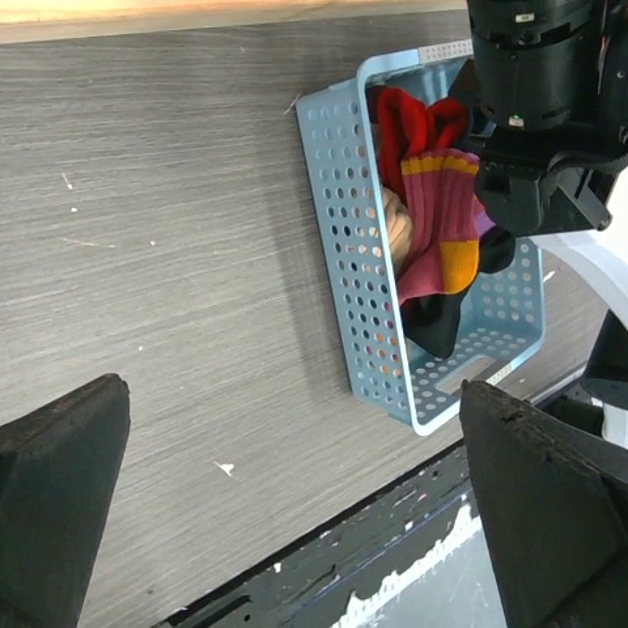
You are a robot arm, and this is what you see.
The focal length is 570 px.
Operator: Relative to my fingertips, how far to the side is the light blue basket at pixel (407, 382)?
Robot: 8.6 centimeters to the right
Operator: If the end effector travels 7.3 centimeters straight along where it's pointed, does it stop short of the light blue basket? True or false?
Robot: true
